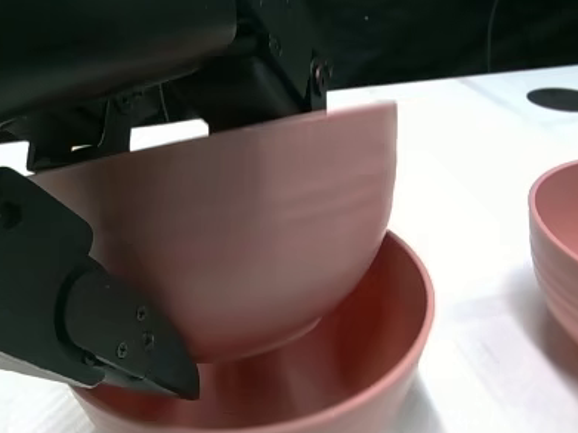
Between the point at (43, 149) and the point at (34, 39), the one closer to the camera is the point at (34, 39).
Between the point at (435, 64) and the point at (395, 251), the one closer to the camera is the point at (395, 251).
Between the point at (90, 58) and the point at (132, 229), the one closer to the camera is the point at (90, 58).
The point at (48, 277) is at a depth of 0.091 m.
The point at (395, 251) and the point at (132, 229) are 0.107 m apart.
